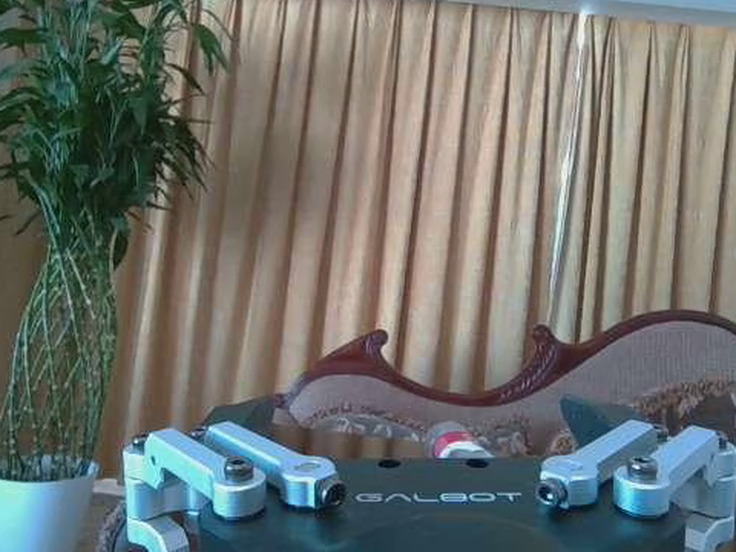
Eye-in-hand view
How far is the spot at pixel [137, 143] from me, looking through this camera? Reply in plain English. Looking through the camera, the spot at pixel [137, 143] is about 6.5 feet away.
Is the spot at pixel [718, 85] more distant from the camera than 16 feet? no
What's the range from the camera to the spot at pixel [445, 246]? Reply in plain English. From the viewpoint of this photo, the spot at pixel [445, 246] is 8.6 feet away.
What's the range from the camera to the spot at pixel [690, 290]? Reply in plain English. From the viewpoint of this photo, the spot at pixel [690, 290] is 8.5 feet away.
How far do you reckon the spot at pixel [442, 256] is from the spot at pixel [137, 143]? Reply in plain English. From the spot at pixel [442, 256] to the spot at pixel [137, 143] it is 4.3 feet.
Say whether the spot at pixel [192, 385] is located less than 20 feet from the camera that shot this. yes
